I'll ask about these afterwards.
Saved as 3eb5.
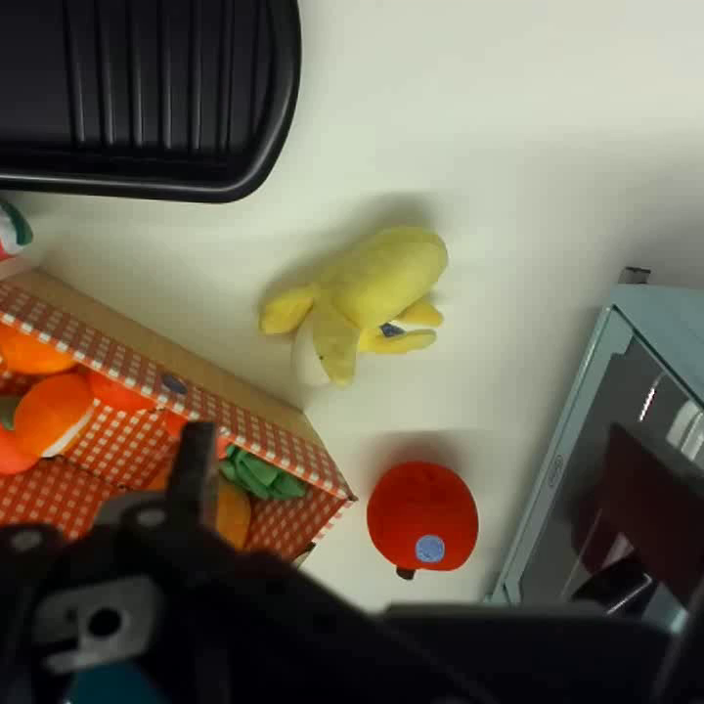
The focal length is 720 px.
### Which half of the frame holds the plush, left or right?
left

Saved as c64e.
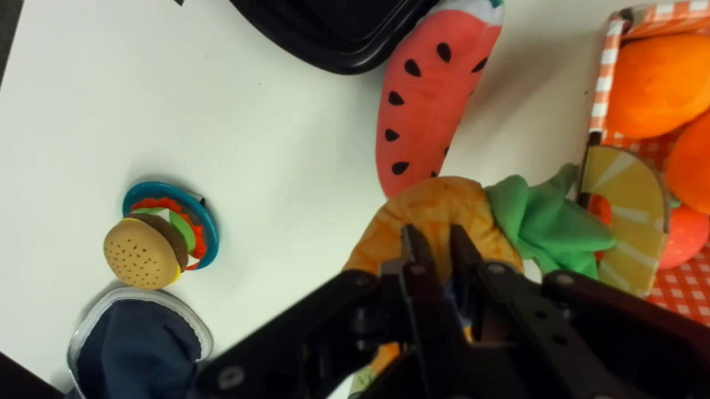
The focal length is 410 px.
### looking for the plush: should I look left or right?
right

